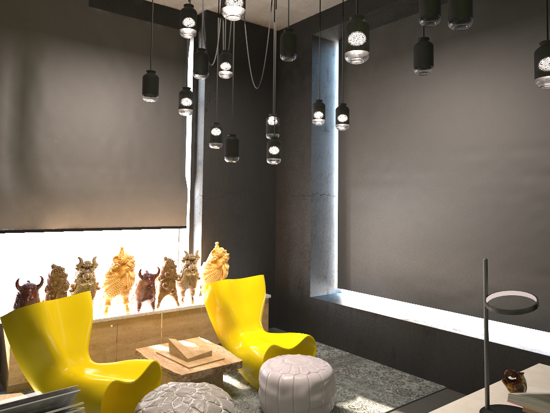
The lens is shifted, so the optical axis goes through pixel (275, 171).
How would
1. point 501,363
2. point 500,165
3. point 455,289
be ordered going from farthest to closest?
point 455,289 → point 500,165 → point 501,363

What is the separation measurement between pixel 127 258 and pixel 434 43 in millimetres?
3805

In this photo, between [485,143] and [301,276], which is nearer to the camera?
[485,143]

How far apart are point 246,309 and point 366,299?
1682 mm

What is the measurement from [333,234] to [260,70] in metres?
2.31

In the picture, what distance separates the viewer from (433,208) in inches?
193

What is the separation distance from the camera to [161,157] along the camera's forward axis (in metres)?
5.55

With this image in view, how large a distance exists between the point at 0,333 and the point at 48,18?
3106mm

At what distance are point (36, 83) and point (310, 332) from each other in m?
4.05

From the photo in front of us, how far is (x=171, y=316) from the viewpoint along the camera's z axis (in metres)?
4.88

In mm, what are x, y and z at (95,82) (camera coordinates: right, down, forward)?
(-1934, -962, 5114)

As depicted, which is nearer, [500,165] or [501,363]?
[501,363]

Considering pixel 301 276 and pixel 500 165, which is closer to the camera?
pixel 500 165

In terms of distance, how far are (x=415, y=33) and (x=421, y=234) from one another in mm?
2183

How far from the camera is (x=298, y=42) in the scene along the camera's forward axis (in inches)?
240

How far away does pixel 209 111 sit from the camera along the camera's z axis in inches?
225

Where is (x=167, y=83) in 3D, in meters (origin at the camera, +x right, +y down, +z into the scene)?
(-1.28, -1.05, 5.63)

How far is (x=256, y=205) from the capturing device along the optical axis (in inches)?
240

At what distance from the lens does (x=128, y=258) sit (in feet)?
14.9

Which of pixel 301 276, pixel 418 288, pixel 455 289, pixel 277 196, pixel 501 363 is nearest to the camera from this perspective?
pixel 501 363

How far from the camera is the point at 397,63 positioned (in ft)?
17.6

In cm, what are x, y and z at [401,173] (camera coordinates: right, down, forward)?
(140, 2, 524)

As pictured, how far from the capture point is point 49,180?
4755 mm
